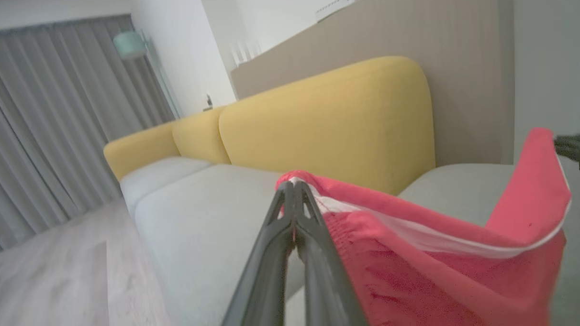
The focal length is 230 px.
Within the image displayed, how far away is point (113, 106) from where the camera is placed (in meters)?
2.93

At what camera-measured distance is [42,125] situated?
2514mm

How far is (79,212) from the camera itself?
2733mm

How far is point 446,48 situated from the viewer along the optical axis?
2.307 feet

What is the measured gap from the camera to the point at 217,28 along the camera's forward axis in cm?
167.7

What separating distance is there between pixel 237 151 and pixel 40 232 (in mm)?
2868

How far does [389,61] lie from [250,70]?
105.9cm

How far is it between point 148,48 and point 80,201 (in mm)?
2067

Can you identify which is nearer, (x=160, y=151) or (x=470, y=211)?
(x=470, y=211)

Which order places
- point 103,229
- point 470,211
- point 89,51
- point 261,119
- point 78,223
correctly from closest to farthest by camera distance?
point 470,211 → point 261,119 → point 103,229 → point 78,223 → point 89,51

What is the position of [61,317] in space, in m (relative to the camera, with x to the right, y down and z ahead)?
(-1.107, 0.747, 1.039)

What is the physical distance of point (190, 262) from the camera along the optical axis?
1.849 ft

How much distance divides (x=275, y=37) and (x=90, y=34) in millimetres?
2653

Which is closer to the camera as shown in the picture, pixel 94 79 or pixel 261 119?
pixel 261 119

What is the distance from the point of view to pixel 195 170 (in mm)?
1494

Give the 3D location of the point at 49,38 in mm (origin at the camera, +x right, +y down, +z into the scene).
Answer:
(-2694, -1394, 2522)

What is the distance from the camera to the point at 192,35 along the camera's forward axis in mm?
1915

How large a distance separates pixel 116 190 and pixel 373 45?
3374 millimetres

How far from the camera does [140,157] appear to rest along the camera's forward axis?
233.2 cm

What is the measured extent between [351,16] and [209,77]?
1.42m

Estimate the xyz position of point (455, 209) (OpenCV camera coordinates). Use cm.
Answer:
(31.6, 8.8, 43.0)

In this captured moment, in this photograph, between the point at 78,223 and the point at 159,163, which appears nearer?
the point at 159,163

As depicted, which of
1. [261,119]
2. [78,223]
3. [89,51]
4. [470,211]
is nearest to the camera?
[470,211]
